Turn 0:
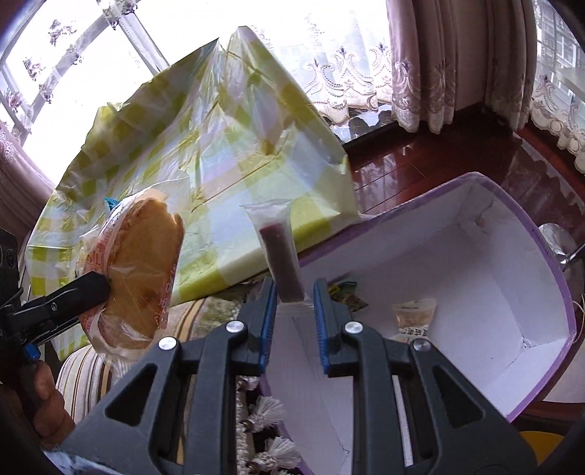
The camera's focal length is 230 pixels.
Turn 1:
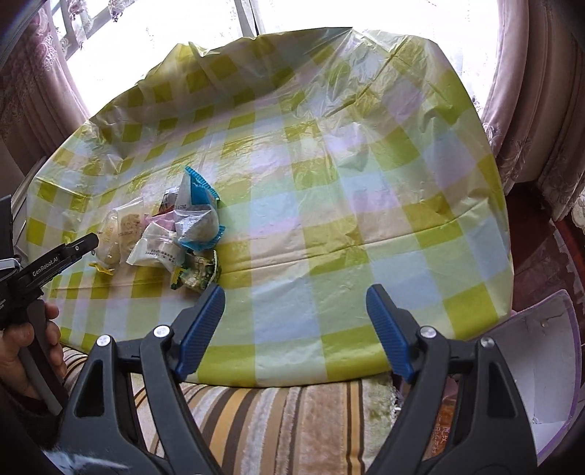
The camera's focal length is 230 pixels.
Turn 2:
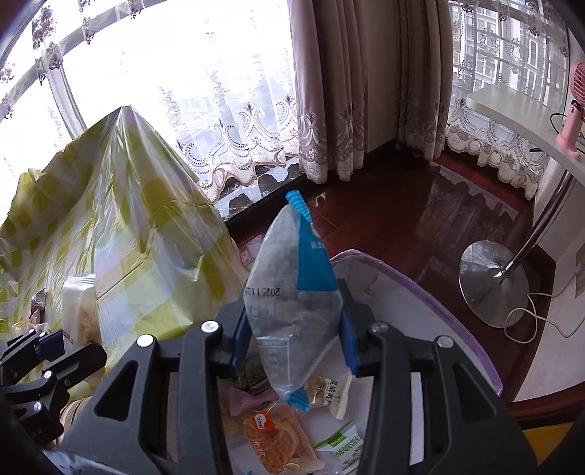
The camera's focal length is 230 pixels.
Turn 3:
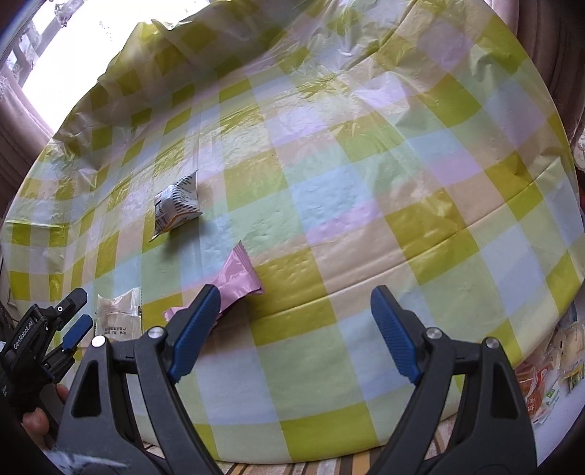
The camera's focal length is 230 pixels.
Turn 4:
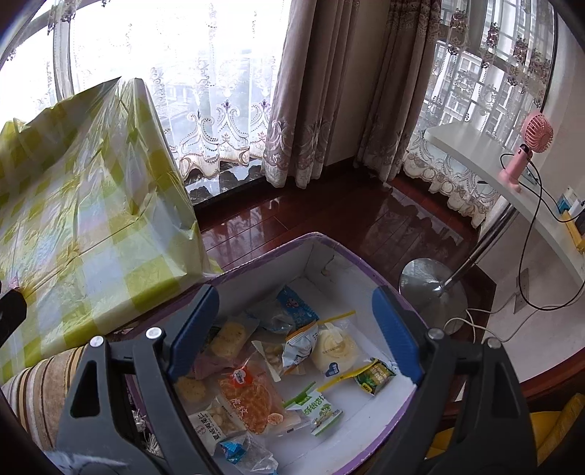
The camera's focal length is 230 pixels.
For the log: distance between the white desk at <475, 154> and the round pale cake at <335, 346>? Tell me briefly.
Roughly 503 millimeters in a straight line.
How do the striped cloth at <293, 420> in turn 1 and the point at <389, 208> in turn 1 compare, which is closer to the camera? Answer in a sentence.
It's the striped cloth at <293, 420> in turn 1.
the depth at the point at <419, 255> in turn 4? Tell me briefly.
Estimated at 1157 millimeters.
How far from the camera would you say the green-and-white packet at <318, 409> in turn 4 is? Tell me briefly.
Roughly 216 millimeters from the viewpoint.
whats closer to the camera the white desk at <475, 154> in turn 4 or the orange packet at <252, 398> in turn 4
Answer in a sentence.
That would be the orange packet.
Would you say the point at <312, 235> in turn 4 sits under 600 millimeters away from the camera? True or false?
true
